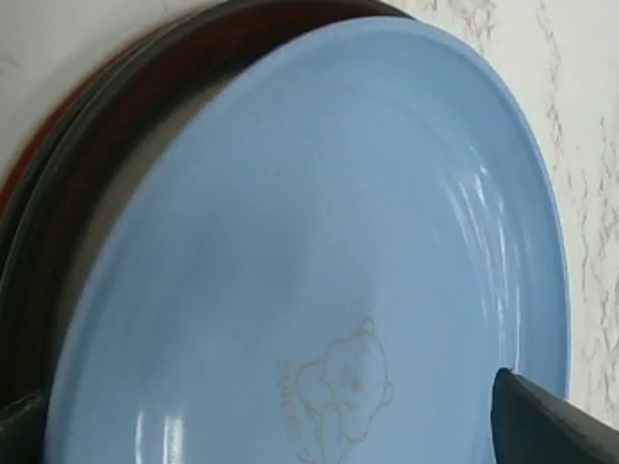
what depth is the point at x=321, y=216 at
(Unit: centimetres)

Its depth is about 18.9 centimeters.

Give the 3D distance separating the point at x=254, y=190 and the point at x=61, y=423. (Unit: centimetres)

Roughly 7.5 centimeters.

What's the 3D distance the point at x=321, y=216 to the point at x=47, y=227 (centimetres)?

Roughly 7.2 centimeters.

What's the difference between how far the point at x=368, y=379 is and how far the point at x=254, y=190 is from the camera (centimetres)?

Just about 3.9 centimeters.

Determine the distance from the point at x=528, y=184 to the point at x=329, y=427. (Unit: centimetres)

About 10.5 centimeters apart.

